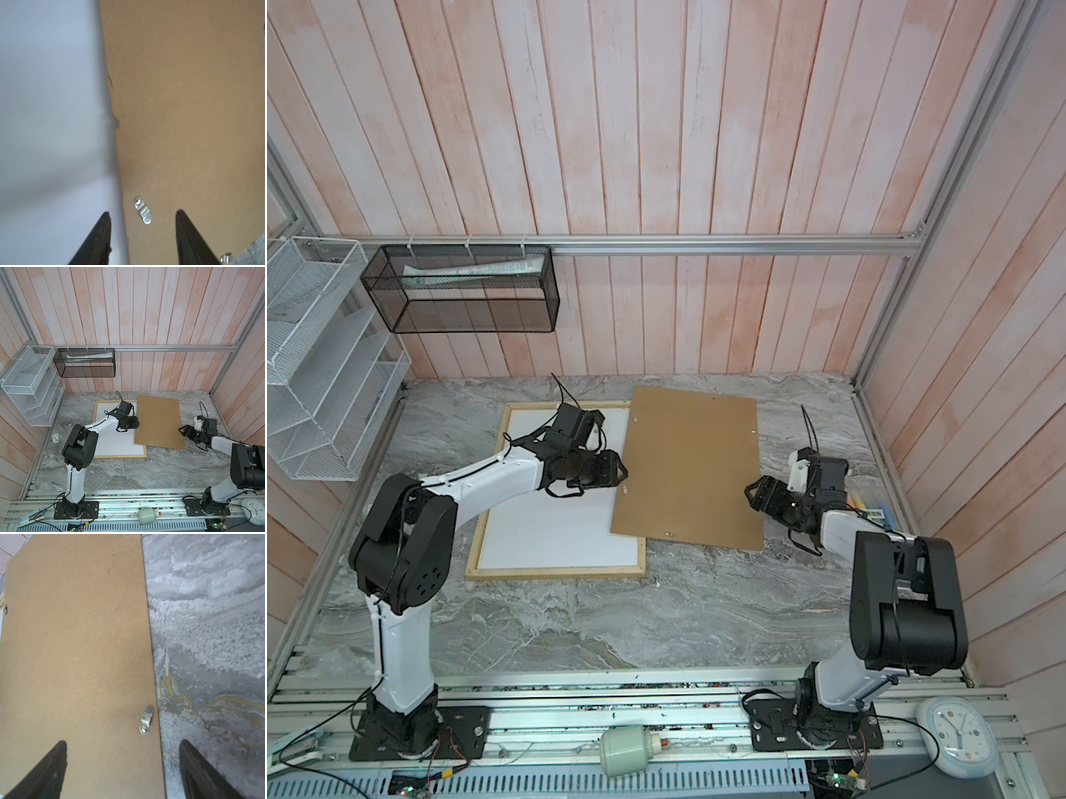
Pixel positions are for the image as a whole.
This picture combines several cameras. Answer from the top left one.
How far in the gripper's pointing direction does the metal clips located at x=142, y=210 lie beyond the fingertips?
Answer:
39 millimeters
